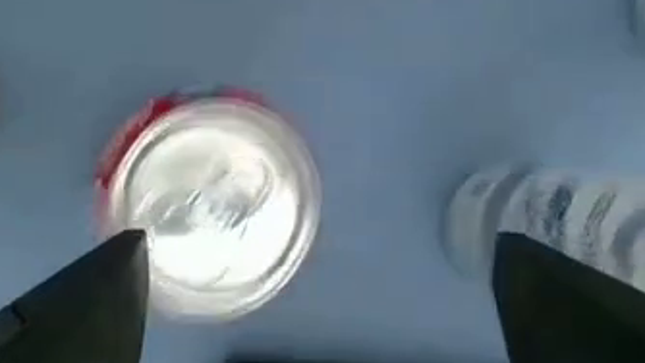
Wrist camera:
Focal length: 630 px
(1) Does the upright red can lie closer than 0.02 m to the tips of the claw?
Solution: No
